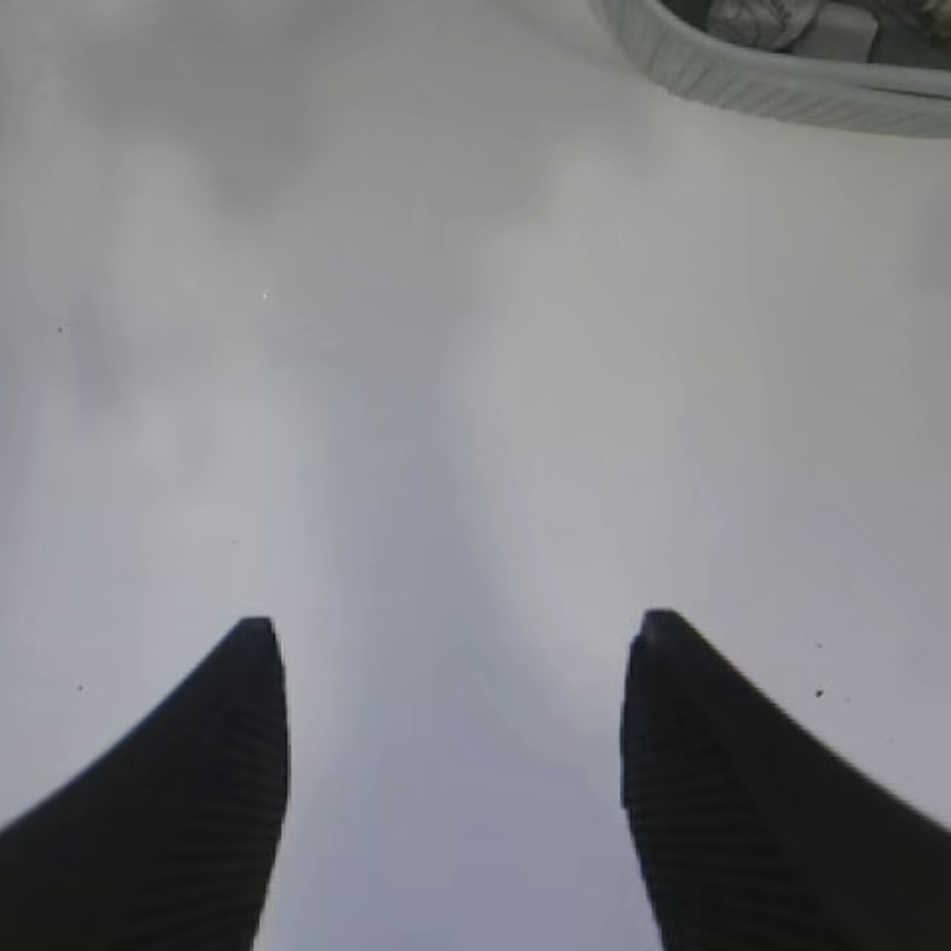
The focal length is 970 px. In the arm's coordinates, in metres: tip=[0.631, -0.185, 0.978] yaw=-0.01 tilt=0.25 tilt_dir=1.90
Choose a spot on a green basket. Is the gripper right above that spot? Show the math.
Green basket: pixel (864, 98)
Spot straight below the gripper: (487, 406)
Offset right in the image ≈ 0.083 m
Offset up in the image ≈ 0.080 m
Image right, in the arm's axes = (cos(yaw), sin(yaw)) = (cos(-0.01), sin(-0.01)) = (1.000, -0.010)
Image up, in the arm's axes = (-sin(yaw), cos(yaw)) = (0.010, 1.000)
Move = offset right * image right + offset up * image up = 0.083 * (1.000, -0.010) + 0.080 * (0.010, 1.000) = (0.084, 0.079) m
New position = tip + move = (0.631, -0.185) + (0.084, 0.079) = (0.715, -0.106) m
Distance to move = sqrt(0.084^2 + 0.079^2) = 0.115 m
Lined up (within 0.02 m)? 0.115 >= 0.02, so no
